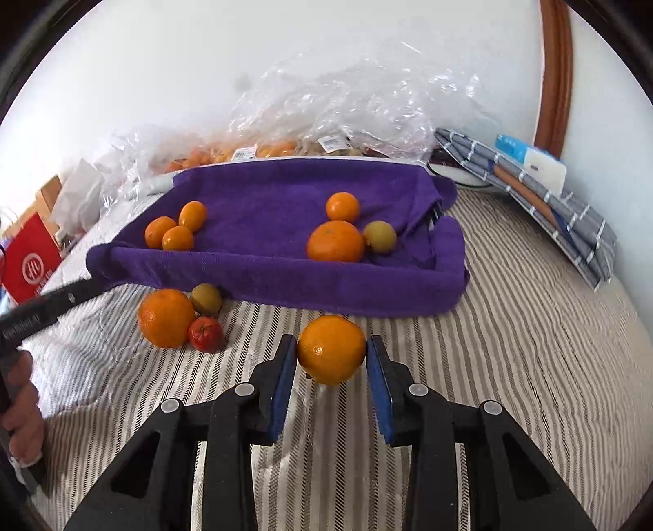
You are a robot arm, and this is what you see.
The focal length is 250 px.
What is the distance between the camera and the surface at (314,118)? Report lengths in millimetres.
380 millimetres from the camera.

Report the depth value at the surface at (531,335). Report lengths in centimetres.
About 14.2 centimetres from the camera.

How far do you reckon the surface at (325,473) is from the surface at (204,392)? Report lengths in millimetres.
That's roughly 86 millimetres.

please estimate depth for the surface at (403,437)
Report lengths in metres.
0.061 metres or so.

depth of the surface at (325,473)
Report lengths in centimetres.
Maybe 9.6 centimetres.

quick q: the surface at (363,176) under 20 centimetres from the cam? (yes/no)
No.

